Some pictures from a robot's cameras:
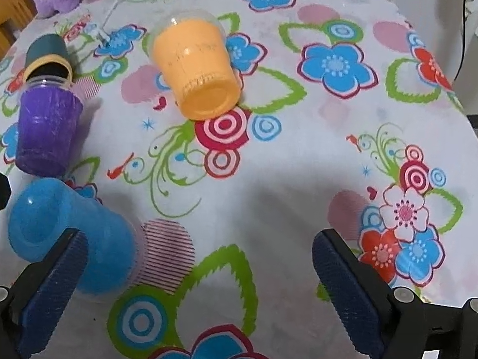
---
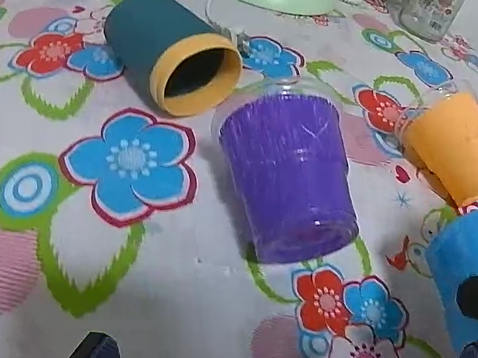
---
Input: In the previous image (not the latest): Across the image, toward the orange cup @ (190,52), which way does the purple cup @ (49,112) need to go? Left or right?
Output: right
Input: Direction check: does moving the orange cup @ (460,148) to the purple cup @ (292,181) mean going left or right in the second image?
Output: left
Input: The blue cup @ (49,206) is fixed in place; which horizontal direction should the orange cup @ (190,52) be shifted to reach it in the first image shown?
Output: left
